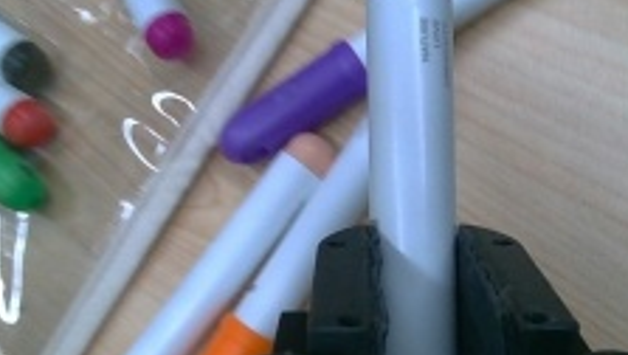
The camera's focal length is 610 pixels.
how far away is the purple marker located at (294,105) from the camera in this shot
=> About 7.0 inches from the camera.
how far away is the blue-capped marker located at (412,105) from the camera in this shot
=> About 4.2 inches from the camera.
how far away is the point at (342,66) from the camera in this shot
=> About 6.9 inches from the camera.
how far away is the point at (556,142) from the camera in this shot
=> About 6.6 inches from the camera.
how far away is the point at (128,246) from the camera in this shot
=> About 7.4 inches from the camera.
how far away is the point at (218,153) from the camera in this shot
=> About 7.6 inches from the camera.
